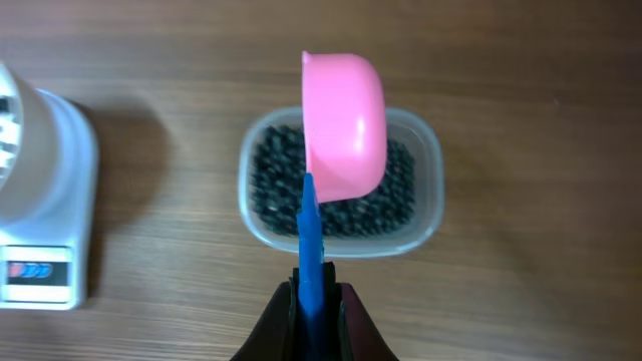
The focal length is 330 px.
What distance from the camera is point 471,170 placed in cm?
32.6

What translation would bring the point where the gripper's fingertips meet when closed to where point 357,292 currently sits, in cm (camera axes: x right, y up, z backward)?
(3.9, -7.4, -22.0)

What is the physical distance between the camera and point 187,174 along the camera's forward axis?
1.114ft

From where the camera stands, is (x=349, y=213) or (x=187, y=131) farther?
(x=187, y=131)

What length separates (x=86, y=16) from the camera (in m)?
0.372

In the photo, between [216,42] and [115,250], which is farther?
[216,42]

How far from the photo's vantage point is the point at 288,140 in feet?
0.881

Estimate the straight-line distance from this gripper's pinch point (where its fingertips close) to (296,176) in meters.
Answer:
0.174

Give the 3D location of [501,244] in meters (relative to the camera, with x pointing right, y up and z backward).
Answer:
(0.179, -0.063, -0.315)

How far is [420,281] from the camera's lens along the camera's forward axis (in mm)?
314

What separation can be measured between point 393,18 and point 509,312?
1.054 feet

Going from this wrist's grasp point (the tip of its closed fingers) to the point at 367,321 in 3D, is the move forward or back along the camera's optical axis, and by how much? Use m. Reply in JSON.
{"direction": "back", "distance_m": 0.025}

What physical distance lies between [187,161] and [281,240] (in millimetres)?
154

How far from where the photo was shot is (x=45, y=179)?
288 millimetres

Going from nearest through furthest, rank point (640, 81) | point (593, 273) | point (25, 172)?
point (25, 172) → point (593, 273) → point (640, 81)

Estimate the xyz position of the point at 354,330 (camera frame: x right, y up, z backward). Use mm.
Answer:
(8, -31, -66)

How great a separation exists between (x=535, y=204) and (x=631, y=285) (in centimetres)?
11.1

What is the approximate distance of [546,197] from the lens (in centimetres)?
31.9

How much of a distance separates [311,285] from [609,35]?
0.441m

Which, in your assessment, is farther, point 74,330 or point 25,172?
point 74,330

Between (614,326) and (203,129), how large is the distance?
44.3 centimetres

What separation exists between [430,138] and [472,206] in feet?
0.359

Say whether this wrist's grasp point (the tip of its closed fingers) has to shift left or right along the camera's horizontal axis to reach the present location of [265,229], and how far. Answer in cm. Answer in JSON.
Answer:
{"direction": "left", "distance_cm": 4.1}

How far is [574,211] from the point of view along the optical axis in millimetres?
316

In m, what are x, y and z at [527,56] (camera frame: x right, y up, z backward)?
(0.221, 0.130, -0.340)

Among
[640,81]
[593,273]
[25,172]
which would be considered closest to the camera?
[25,172]

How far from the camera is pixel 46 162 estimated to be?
0.280m
